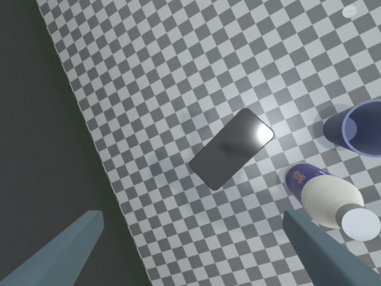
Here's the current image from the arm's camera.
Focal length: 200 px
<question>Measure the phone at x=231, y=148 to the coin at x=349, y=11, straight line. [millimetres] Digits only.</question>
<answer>296</answer>
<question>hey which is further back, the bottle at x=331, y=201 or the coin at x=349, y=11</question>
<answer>coin</answer>
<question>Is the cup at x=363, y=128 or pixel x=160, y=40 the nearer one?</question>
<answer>cup at x=363, y=128</answer>
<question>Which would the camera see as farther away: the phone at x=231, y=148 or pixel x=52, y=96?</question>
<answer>pixel x=52, y=96</answer>
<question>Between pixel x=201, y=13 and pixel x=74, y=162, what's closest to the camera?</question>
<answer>pixel x=201, y=13</answer>
